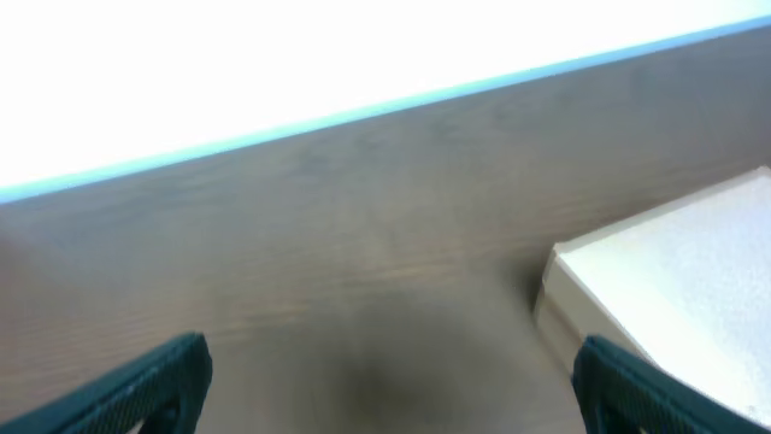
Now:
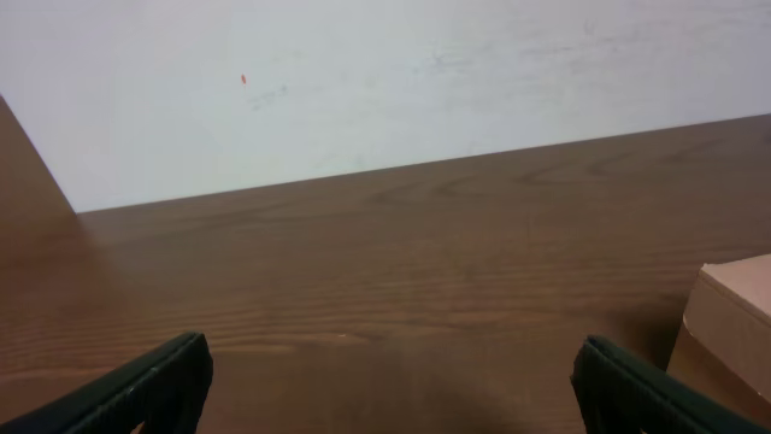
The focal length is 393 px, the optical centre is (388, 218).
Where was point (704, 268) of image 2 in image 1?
[555, 247]
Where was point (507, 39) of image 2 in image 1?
out of view
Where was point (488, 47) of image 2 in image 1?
out of view
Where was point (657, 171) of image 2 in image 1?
[545, 116]
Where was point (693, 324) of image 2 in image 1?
[546, 283]
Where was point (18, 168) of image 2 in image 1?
out of view
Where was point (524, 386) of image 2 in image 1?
[436, 329]
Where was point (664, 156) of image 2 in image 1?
[552, 99]
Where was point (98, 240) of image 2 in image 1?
[4, 231]
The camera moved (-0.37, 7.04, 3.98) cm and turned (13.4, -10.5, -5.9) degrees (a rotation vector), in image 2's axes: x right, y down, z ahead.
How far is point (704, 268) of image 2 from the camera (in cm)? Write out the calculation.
In image 1: (555, 247)
Lens distortion: small
Corrected for the turn = (555, 247) rotated by (-13.4, 10.5, 5.9) degrees = (651, 376)
Parallax in y = 376 - 268 = 108 px
Pixels from centre = 376 - 218 = 158 px
Depth = (focal length * move down - pixels from centre * move ahead) / parallax = (393 * 7.04 - 158 * 3.98) / 108 = (2766.72 - 628.84) / 108 = 2137.88 / 108 = 19.8 cm
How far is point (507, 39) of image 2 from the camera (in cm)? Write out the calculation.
In image 1: out of view, so can't triangulate
Depth by eye ≈ 52.4 cm
